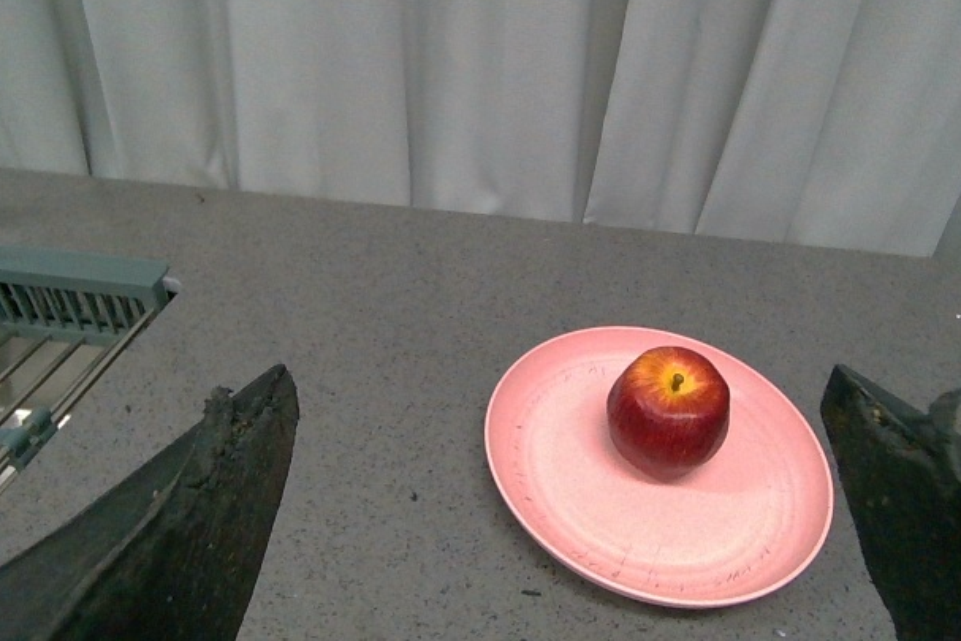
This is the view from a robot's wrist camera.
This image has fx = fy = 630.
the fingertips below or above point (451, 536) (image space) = above
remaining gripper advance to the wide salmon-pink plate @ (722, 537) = 17.6 centimetres
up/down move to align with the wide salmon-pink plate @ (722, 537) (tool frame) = down 27.2 centimetres
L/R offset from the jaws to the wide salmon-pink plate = right 13.2 centimetres
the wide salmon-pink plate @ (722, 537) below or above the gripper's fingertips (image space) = below
